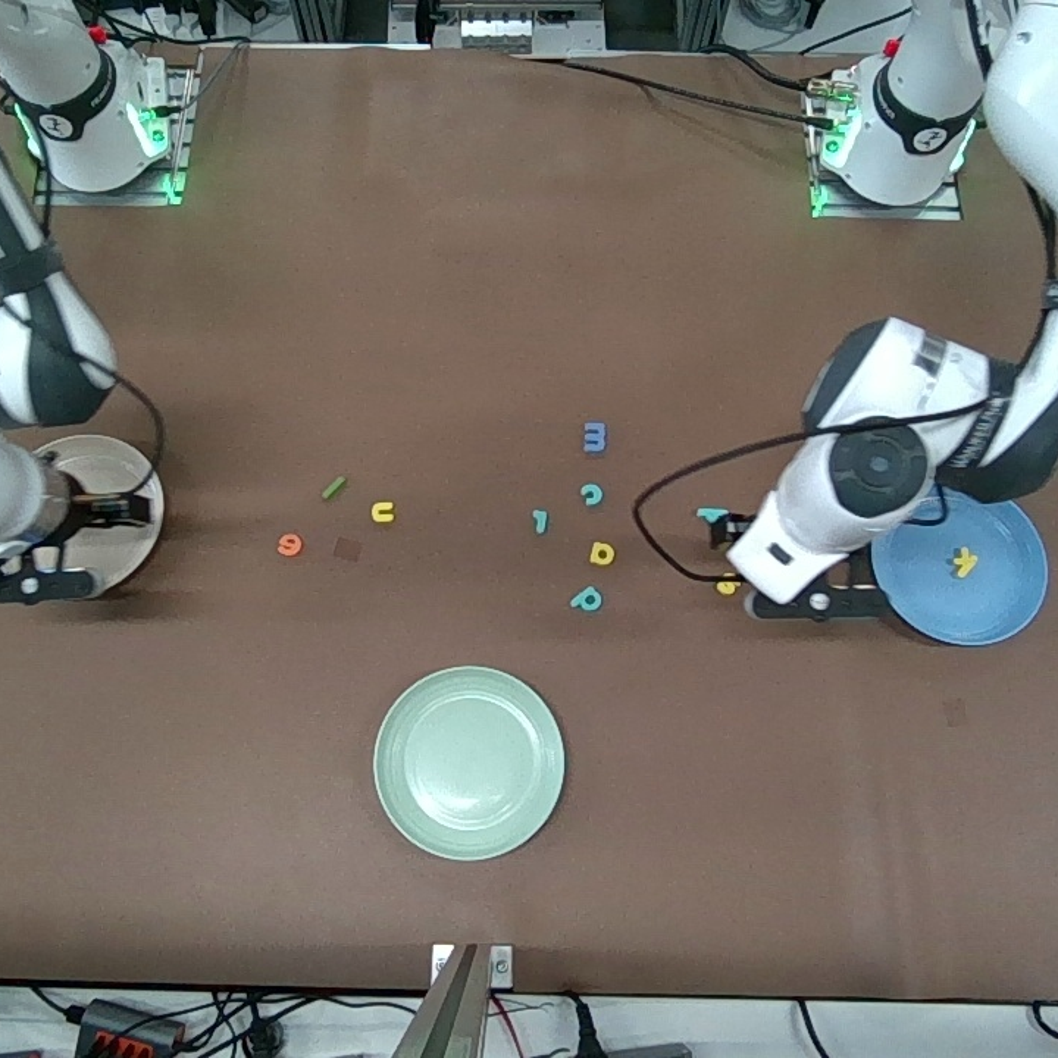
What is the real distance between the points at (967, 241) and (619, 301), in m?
0.463
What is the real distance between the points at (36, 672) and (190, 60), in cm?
86.4
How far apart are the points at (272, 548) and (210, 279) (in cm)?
37.4
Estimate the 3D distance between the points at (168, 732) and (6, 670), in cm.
19.8
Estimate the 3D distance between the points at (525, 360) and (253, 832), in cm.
63.0
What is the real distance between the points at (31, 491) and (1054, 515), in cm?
109.3
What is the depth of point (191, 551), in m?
1.115
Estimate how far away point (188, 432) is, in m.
1.161
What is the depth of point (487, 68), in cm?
132.2
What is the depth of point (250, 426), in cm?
116.0
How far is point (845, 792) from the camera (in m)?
1.016
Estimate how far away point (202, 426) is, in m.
1.166
